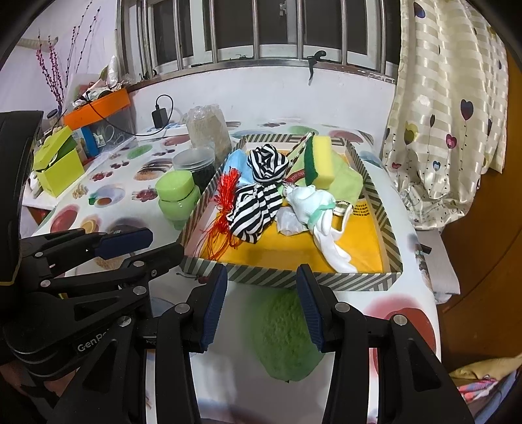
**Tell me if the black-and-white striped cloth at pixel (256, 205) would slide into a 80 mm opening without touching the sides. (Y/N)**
Y.

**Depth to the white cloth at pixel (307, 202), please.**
About 200 mm.

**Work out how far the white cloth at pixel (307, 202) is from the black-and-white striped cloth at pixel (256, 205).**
About 60 mm.

